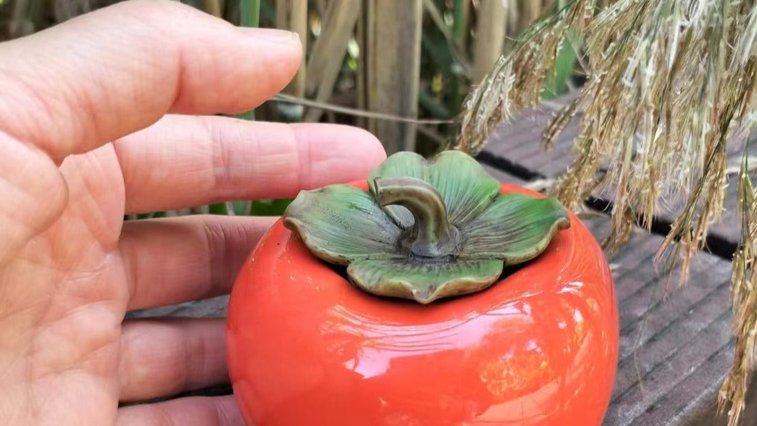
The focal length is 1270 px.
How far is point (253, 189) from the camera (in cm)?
33.6
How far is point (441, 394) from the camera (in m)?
0.259
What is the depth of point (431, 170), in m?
0.308
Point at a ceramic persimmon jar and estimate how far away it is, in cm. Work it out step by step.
Pixel: (424, 346)
Opposite edges: (228, 346), (616, 346)
Size in pixels = 616 - 228 = 388 px
True size: about 8.3 cm
Distance from the camera = focal length * true size / size in pixels = 1270 * 8.3 / 388 = 27.2 cm
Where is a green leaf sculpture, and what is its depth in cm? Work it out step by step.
Pixel: (426, 226)
Opposite edges: (286, 226), (568, 226)
Size in pixels = 568 - 286 = 282 px
True size: about 6.4 cm
Distance from the camera = focal length * true size / size in pixels = 1270 * 6.4 / 282 = 28.8 cm
